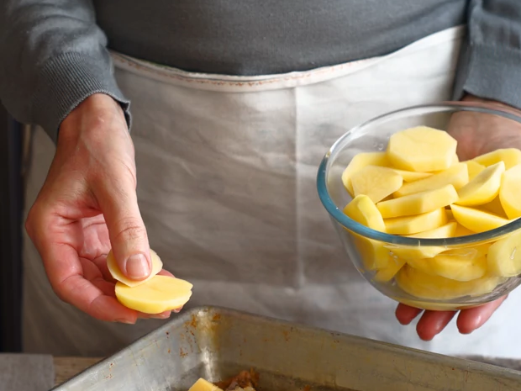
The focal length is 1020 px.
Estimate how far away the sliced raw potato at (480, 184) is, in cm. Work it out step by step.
Opposite edges: (455, 203), (503, 162)
True size: about 5.8 cm
Apparent size = sqrt((503 - 455)^2 + (203 - 162)^2) = 63 px
Distance = focal length * true size / apparent size = 1020 * 5.8 / 63 = 93.9 cm
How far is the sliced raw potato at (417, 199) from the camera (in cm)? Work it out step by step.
Opposite edges: (380, 213), (457, 194)
True size: about 7.4 cm
Apparent size = sqrt((457 - 380)^2 + (213 - 194)^2) = 79 px
Distance = focal length * true size / apparent size = 1020 * 7.4 / 79 = 95.5 cm
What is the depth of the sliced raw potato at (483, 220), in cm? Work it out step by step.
Opposite edges: (449, 206), (510, 221)
True size: about 5.7 cm
Apparent size = sqrt((510 - 449)^2 + (221 - 206)^2) = 63 px
Distance = focal length * true size / apparent size = 1020 * 5.7 / 63 = 92.3 cm
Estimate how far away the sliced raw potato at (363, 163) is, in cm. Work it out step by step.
Opposite edges: (343, 185), (384, 152)
True size: about 5.5 cm
Apparent size = sqrt((384 - 343)^2 + (185 - 152)^2) = 53 px
Distance = focal length * true size / apparent size = 1020 * 5.5 / 53 = 105.8 cm
